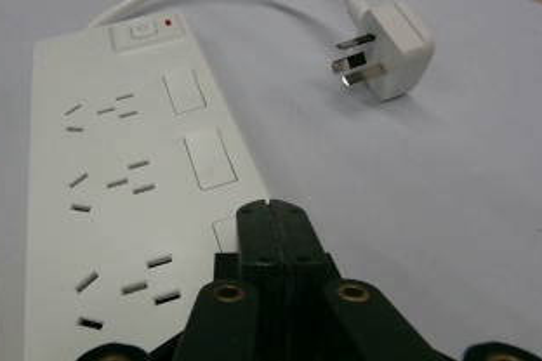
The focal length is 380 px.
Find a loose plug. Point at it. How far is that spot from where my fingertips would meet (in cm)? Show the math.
Where the fingertips would meet: at (263, 230), depth ~ 11.2 cm
Loose plug: at (386, 58), depth ~ 17.2 cm
Forward = object depth - fingertip depth = 17.2 - 11.2 = 6.0 cm
Right of the fingertips ~ 6.1 cm
Down from the fingertips ~ -7.5 cm
Distance = sqrt(forward**2 + right**2 + down**2) = sqrt(6.0**2 + 6.1**2 + (-7.5)**2) = 11.4 cm
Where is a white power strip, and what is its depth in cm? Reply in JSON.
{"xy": [127, 200], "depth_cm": 13.4}
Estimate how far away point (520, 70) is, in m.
0.198
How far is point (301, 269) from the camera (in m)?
0.075
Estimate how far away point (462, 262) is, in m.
0.137
